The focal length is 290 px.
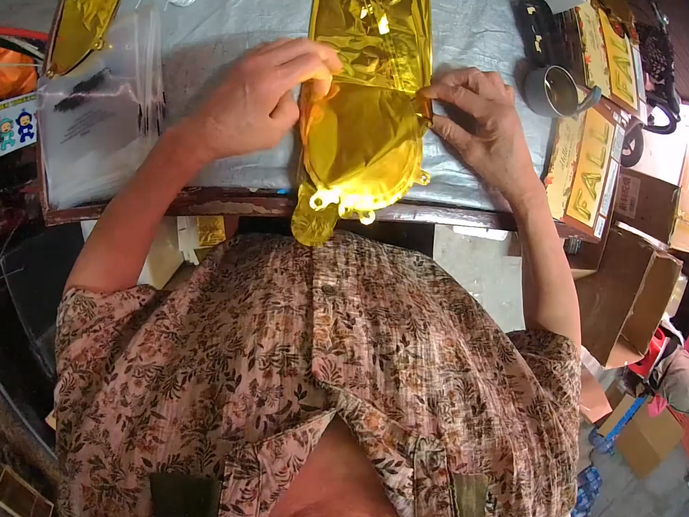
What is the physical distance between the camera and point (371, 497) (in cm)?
13.4

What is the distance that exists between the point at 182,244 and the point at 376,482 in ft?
3.302

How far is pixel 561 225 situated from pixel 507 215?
4.12 inches

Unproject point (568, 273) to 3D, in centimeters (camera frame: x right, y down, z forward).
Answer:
(26.3, 1.6, 26.8)

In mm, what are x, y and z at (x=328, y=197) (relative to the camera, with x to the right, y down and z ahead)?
(-14, -56, 264)

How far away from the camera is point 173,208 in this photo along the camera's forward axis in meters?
0.285

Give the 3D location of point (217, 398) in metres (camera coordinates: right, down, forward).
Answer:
(-0.082, 0.093, 0.164)

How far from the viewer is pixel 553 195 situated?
0.312 m

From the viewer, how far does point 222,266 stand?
12.75 inches

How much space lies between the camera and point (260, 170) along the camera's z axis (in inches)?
11.36

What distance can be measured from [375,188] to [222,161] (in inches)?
6.55

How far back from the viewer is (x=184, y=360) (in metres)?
0.191

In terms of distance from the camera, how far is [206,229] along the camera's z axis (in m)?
0.911

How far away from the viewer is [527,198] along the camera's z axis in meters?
0.248

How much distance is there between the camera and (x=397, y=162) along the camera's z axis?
0.273 metres
